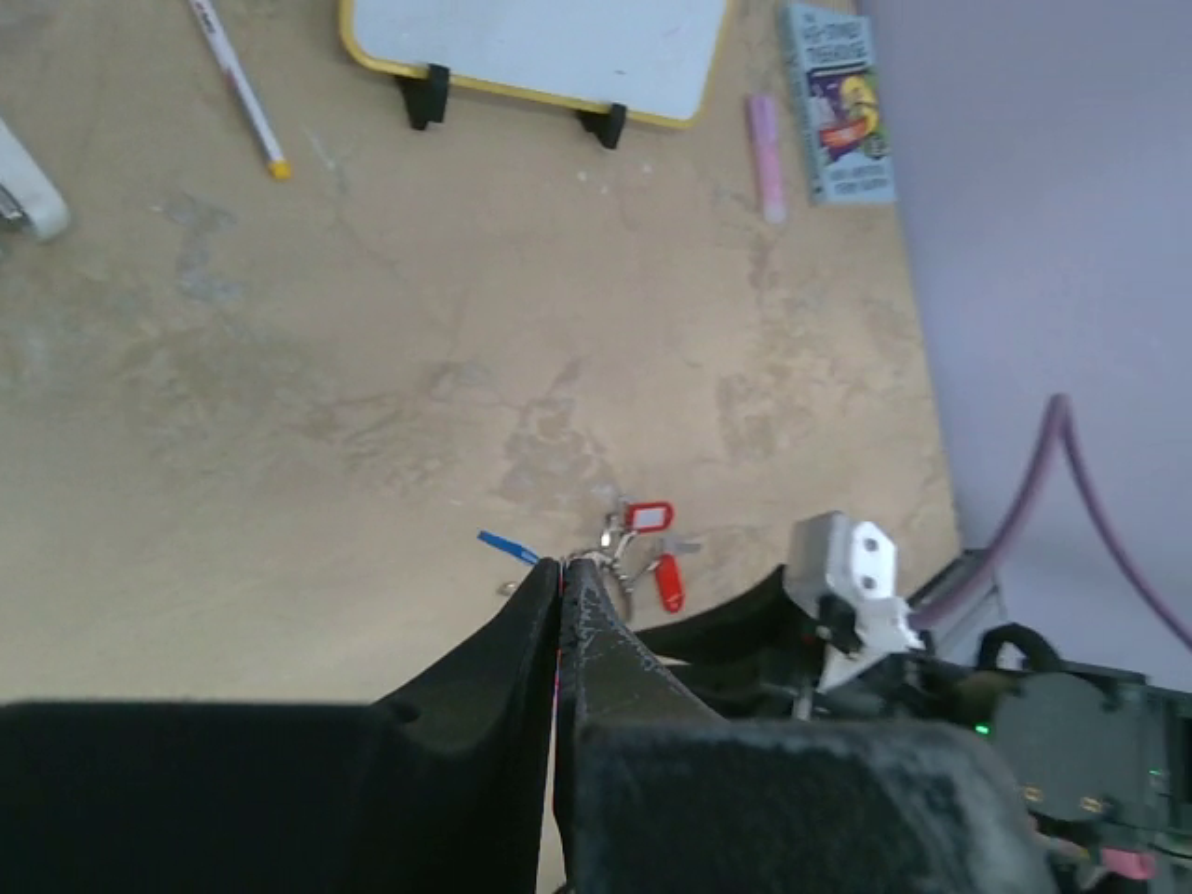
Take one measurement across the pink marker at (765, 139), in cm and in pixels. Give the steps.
Actual size ≈ 11.9 cm
Endpoints: (761, 93), (774, 221)
Size in the image = √((774 − 761)² + (221 − 93)²) = 129 px
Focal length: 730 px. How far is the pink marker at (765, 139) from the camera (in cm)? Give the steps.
Depth = focal length × actual size / size in the image = 730 × 11.9 / 129 = 67.3 cm
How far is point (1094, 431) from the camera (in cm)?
80.6
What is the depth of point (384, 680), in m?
0.41
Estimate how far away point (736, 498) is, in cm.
62.6
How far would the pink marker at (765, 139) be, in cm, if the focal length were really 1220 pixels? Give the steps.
Depth = focal length × actual size / size in the image = 1220 × 11.9 / 129 = 112.5 cm
